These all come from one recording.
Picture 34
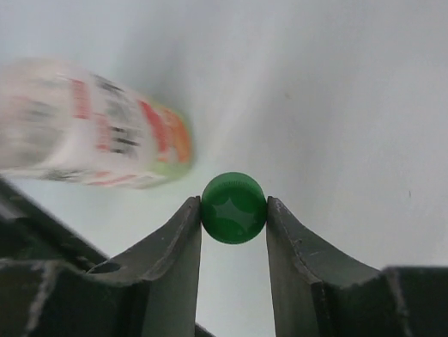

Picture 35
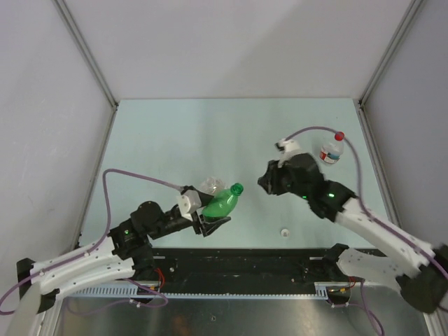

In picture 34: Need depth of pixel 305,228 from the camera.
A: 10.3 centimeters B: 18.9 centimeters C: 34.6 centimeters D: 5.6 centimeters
A: 10.3 centimeters
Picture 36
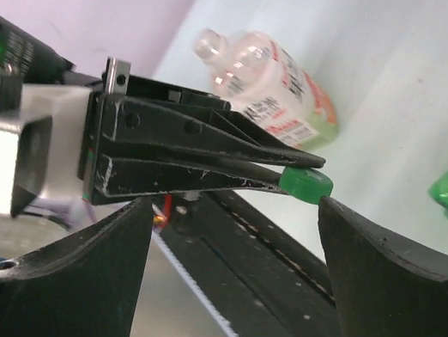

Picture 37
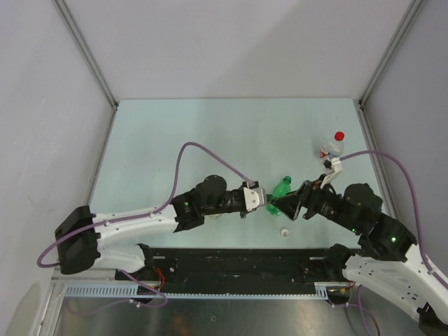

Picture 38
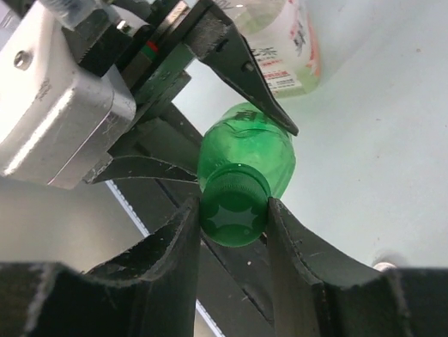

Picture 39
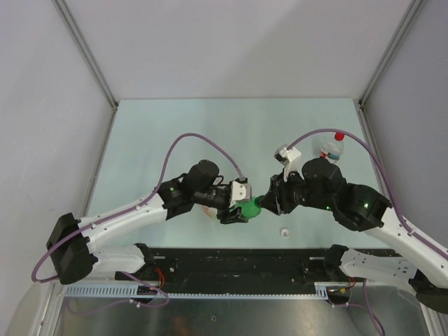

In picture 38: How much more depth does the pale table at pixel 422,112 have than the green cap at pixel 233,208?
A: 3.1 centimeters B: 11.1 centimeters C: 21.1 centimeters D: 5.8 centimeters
C: 21.1 centimeters
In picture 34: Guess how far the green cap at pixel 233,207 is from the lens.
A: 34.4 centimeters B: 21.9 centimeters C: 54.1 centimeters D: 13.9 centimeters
D: 13.9 centimeters
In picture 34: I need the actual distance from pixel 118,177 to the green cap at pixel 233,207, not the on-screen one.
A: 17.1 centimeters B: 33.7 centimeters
A: 17.1 centimeters
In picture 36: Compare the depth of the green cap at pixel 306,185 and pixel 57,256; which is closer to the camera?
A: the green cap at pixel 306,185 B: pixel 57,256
B: pixel 57,256
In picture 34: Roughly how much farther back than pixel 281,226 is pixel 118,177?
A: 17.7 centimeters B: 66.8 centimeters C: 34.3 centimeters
A: 17.7 centimeters
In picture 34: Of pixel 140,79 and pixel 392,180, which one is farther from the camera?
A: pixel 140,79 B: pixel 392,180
A: pixel 140,79
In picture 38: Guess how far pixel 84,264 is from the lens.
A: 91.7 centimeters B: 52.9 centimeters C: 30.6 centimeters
B: 52.9 centimeters
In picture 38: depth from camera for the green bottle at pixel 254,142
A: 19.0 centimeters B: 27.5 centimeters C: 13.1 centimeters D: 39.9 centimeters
A: 19.0 centimeters
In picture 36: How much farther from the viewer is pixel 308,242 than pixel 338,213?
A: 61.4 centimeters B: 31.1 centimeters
B: 31.1 centimeters
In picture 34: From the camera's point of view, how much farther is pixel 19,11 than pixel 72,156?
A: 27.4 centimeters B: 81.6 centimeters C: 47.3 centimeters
A: 27.4 centimeters
